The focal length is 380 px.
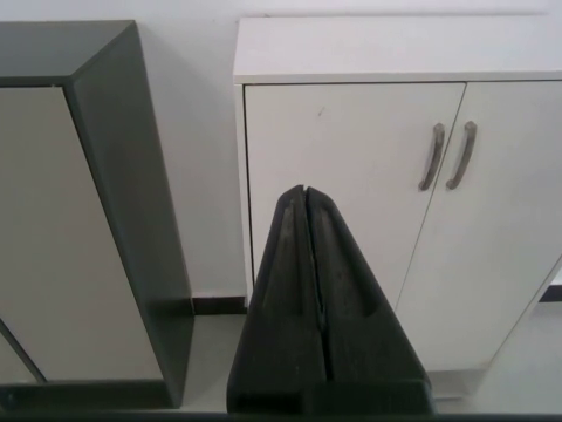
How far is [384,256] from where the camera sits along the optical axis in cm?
57.9

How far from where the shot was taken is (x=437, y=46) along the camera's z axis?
0.497m

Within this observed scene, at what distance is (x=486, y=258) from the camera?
58.8 centimetres

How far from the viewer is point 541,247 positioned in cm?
57.5

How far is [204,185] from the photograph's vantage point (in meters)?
0.806

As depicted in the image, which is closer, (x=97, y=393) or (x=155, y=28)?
(x=155, y=28)

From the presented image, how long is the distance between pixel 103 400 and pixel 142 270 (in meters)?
0.420

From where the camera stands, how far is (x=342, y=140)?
452 millimetres

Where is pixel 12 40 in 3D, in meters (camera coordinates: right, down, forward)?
(-0.352, -0.223, 0.508)

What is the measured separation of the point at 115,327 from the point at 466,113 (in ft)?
2.018

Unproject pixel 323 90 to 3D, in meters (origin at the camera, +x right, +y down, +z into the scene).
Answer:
(0.044, -0.126, 0.413)

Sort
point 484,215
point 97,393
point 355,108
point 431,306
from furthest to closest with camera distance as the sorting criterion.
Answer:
point 97,393 > point 431,306 > point 484,215 > point 355,108

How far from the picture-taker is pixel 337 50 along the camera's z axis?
18.54 inches

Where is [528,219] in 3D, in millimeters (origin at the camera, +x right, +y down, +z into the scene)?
(337, 12, 541)

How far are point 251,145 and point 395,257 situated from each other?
28.2cm

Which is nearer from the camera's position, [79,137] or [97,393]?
[79,137]

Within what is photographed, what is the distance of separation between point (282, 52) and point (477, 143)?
25.2 cm

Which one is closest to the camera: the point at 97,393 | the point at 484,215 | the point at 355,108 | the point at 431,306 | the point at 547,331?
the point at 355,108

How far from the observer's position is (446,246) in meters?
0.570

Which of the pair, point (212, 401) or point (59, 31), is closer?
point (59, 31)

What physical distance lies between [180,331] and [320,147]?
24.33 inches

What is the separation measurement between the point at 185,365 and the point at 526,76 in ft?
2.834

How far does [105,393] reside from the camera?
81.2 centimetres
